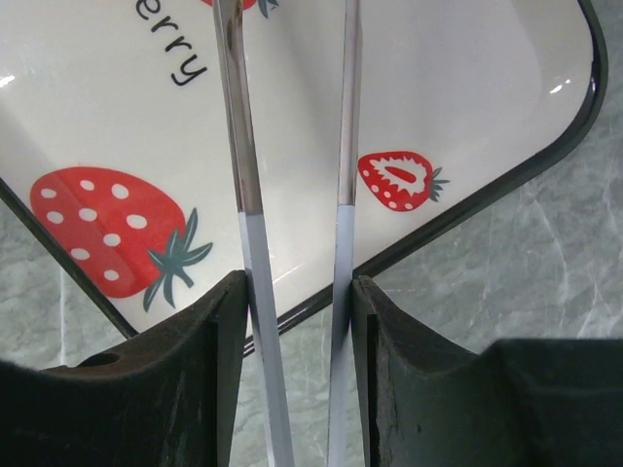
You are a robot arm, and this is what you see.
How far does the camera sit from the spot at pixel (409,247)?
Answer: 20.7 cm
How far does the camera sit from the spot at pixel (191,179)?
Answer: 20.8 cm
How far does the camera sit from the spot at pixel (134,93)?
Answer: 19.6 cm
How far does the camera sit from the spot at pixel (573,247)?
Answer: 22.8 cm
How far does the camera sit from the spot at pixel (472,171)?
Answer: 20.7 cm
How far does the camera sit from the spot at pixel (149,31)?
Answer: 18.9 cm
